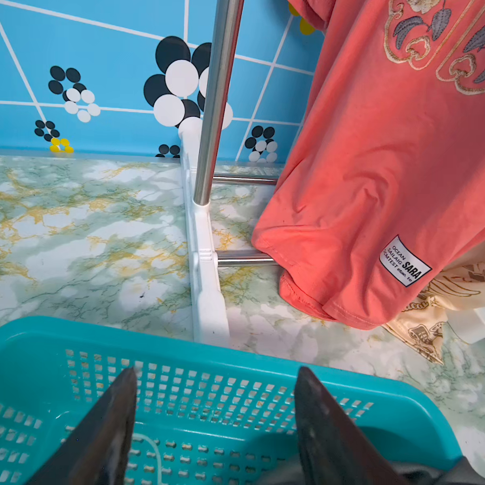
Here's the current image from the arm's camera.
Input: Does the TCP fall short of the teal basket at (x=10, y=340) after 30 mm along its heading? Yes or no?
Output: yes
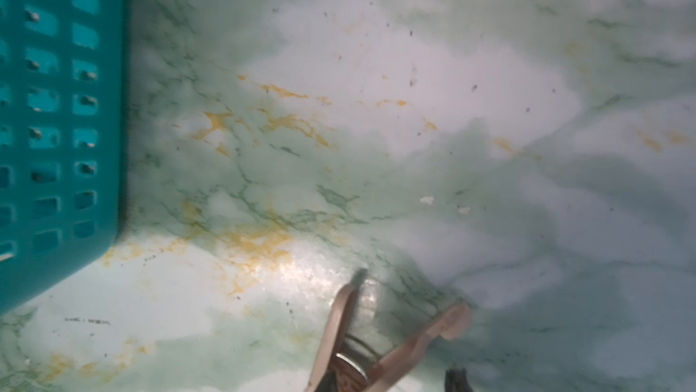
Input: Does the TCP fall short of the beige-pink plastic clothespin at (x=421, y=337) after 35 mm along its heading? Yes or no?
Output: no
